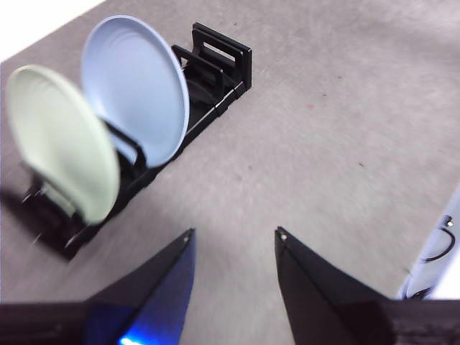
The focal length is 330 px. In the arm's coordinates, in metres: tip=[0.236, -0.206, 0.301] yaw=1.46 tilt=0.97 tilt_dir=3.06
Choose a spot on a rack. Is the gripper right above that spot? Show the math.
Rack: at (215, 69)
Where the gripper would land: (249, 343)
Offset right in the image ≈ -0.039 m
Offset up in the image ≈ 0.359 m
Image right, in the arm's axes = (cos(yaw), sin(yaw)) = (cos(1.46), sin(1.46)) = (0.111, 0.994)
Image up, in the arm's axes = (-sin(yaw), cos(yaw)) = (-0.994, 0.111)
Move = offset right * image right + offset up * image up = -0.039 * (0.111, 0.994) + 0.359 * (-0.994, 0.111) = (-0.361, 0.001) m
Goal = tip + move = (0.236, -0.206) + (-0.361, 0.001) = (-0.125, -0.205) m
Length of the move = sqrt((-0.361)^2 + 0.001^2) = 0.361 m
Lined up (within 0.02 m)? 0.361 >= 0.02, so no
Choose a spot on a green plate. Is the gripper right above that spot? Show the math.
Green plate: at (61, 140)
Where the gripper would land: (249, 343)
Offset right in the image ≈ -0.232 m
Offset up in the image ≈ 0.222 m
Image right, in the arm's axes = (cos(yaw), sin(yaw)) = (cos(1.46), sin(1.46)) = (0.111, 0.994)
Image up, in the arm's axes = (-sin(yaw), cos(yaw)) = (-0.994, 0.111)
Move = offset right * image right + offset up * image up = -0.232 * (0.111, 0.994) + 0.222 * (-0.994, 0.111) = (-0.246, -0.206) m
Goal = tip + move = (0.236, -0.206) + (-0.246, -0.206) = (-0.010, -0.412) m
Length of the move = sqrt((-0.246)^2 + (-0.206)^2) = 0.321 m
Lined up (within 0.02 m)? 0.321 >= 0.02, so no
